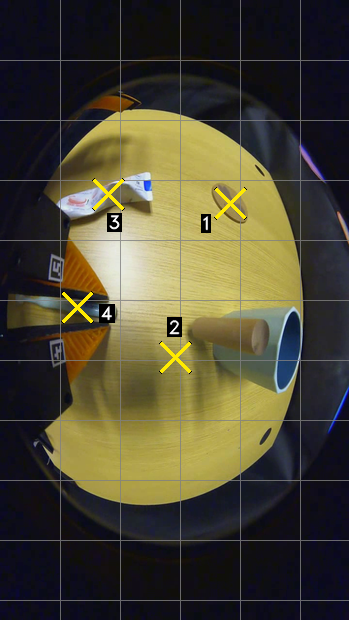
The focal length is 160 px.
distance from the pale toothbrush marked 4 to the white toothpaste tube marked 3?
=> 12.2cm
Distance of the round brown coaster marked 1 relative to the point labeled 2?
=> 24.8cm
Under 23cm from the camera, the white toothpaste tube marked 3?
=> yep
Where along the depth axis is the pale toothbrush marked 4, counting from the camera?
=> 12.1cm
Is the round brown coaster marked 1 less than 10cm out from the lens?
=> nope
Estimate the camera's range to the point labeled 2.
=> 15.6cm
